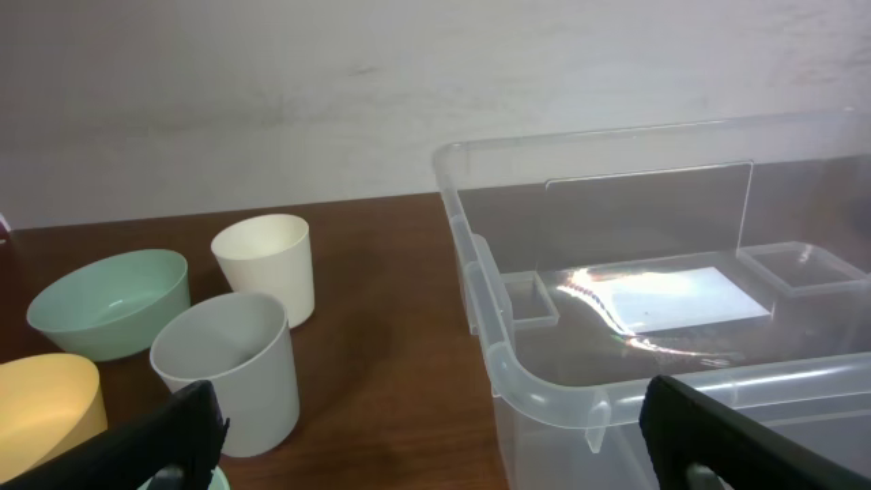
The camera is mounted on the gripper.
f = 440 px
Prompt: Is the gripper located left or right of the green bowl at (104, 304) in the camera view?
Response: right

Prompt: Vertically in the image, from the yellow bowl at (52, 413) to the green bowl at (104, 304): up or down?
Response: up

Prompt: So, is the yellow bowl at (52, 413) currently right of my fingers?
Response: no

